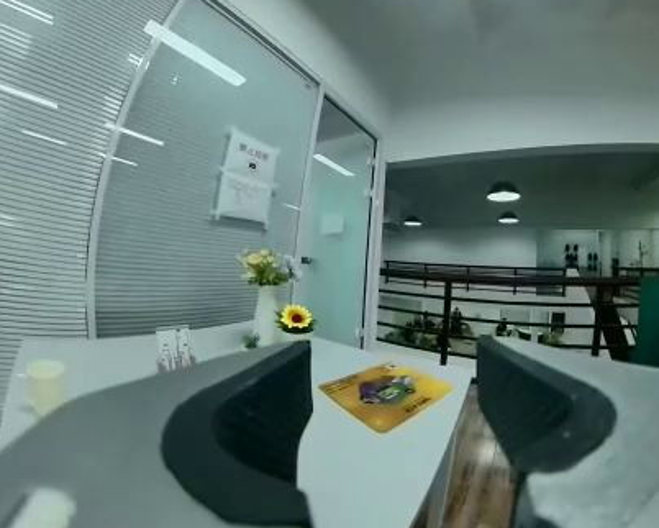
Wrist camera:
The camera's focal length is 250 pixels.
Report the depth value at point 338,38.
=> Roughly 1563 mm
Which would the camera see as farther away: point 553,209 or the desk mat at pixel 387,396?
=> Point 553,209
Estimate depth: point 258,259.
=> Roughly 803 mm
whether point 517,394 is farther from the viewer than point 425,379
=> No
